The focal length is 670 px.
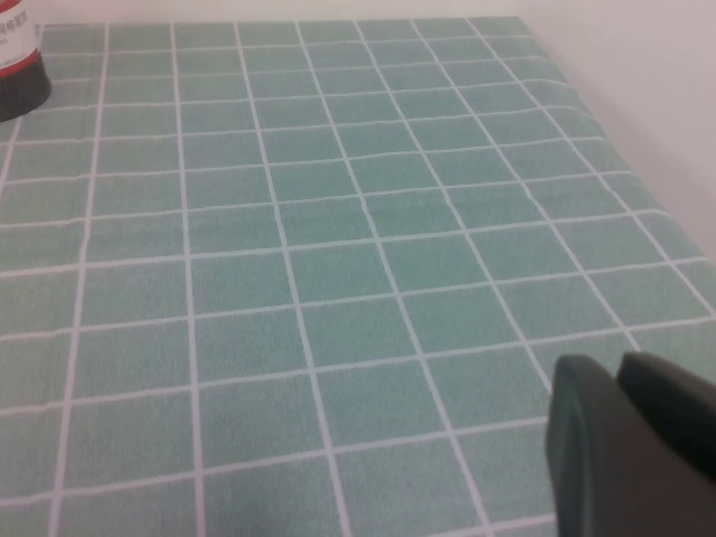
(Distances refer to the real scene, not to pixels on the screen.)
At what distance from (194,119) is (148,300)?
0.150 meters

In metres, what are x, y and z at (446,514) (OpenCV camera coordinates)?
(0.031, 0.075, 0.213)

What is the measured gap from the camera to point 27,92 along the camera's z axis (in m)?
0.384

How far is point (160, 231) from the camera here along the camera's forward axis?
31.1 cm

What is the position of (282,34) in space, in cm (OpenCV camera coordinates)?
(-4.6, -17.0, 47.7)

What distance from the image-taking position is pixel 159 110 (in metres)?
0.394

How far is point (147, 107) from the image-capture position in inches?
15.54

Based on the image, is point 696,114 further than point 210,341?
Yes

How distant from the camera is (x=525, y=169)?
368 mm

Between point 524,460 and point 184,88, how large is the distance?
301 millimetres

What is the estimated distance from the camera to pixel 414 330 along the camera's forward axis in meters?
0.271

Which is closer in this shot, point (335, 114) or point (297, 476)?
point (297, 476)

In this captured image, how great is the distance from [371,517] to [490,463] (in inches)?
1.81

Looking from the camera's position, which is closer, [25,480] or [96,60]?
[25,480]

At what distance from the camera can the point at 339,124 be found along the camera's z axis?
39.2 cm

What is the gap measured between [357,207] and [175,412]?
5.59 inches

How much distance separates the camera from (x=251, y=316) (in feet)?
0.895
